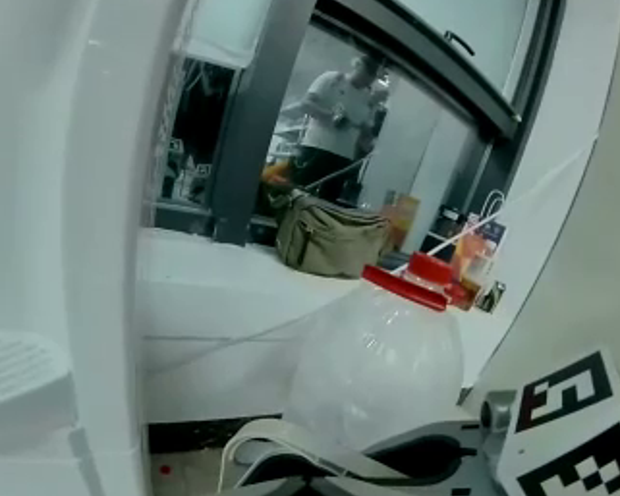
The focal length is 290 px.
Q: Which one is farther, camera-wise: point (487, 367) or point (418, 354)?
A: Between point (487, 367) and point (418, 354), the greater distance from the camera belongs to point (487, 367).
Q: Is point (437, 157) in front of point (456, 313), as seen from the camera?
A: no
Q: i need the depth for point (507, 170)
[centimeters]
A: The camera is separated from point (507, 170) by 104.8 cm.
